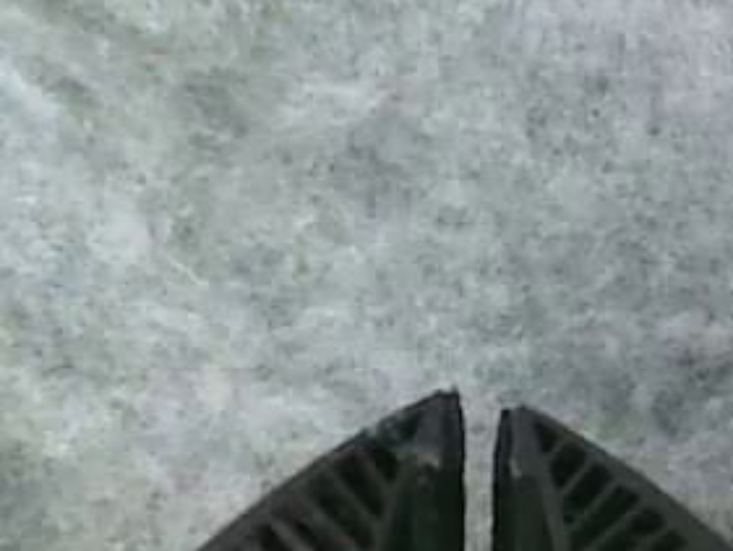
Estimate the distance from the camera to the spot at (455, 95).

0.16 m

Tell me whether the spot at (523, 429) is closer to the camera than the spot at (165, 348). True or false?

true

Say how far the spot at (48, 92) is from the spot at (455, 95).

0.05 m

Depth of the spot at (194, 178) from the viewer?

0.16 m

Range to the spot at (525, 150)?

0.16 m

